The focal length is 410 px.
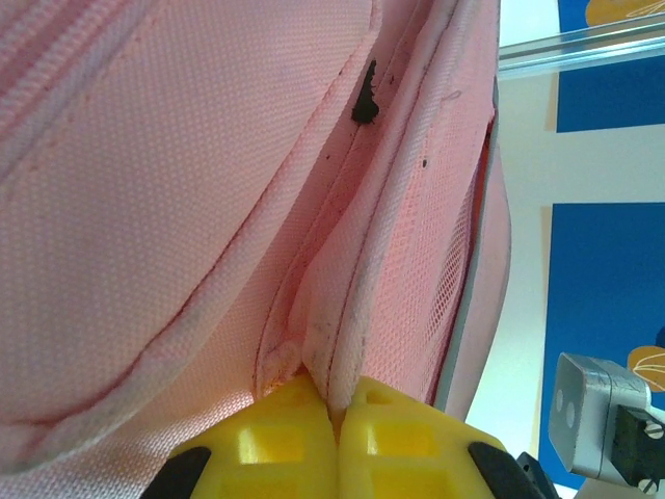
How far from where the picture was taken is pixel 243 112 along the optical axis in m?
0.07

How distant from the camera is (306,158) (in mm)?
79

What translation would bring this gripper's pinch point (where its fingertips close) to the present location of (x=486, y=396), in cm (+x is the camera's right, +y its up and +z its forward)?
(24.6, -20.3, 56.0)

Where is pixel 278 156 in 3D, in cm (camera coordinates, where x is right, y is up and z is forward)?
(-1.0, 1.7, 7.4)

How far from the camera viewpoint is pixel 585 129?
0.61 meters

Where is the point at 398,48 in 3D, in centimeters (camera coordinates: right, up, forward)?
(1.5, 4.8, 9.6)

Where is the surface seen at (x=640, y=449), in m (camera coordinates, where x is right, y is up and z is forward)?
(0.107, -0.070, 0.141)

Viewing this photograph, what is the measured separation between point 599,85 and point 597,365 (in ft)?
1.98

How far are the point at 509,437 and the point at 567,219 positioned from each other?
34.8 cm

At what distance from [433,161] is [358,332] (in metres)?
0.04

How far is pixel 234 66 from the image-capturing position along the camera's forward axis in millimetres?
63

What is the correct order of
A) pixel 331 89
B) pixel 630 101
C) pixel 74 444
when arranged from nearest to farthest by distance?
pixel 74 444 → pixel 331 89 → pixel 630 101

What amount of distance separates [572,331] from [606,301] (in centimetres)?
6.3

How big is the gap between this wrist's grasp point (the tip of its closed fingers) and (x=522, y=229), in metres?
0.63

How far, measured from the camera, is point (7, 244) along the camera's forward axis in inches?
2.04

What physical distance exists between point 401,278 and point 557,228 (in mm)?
630

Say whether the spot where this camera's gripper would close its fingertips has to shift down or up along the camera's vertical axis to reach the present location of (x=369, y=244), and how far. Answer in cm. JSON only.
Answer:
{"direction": "up", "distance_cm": 3.6}

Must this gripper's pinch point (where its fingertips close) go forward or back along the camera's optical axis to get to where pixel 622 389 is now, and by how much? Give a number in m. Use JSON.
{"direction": "forward", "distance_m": 0.054}

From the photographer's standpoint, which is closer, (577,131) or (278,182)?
(278,182)

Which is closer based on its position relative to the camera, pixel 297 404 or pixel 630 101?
pixel 297 404

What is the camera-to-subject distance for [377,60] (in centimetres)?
9.3

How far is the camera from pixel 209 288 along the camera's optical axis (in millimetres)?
68

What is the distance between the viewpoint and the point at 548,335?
2.026 feet

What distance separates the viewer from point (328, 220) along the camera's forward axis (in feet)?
0.30

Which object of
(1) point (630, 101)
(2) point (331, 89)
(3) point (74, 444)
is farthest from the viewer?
(1) point (630, 101)

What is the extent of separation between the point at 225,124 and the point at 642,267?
677mm

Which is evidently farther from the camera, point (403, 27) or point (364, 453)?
point (403, 27)
